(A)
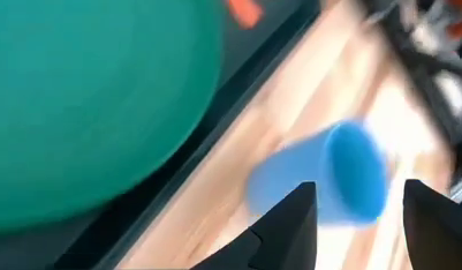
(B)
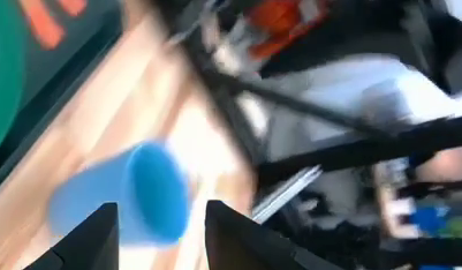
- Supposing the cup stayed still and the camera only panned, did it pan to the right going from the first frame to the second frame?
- Yes
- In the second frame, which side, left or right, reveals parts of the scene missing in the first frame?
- Right
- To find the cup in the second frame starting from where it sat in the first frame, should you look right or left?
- Left
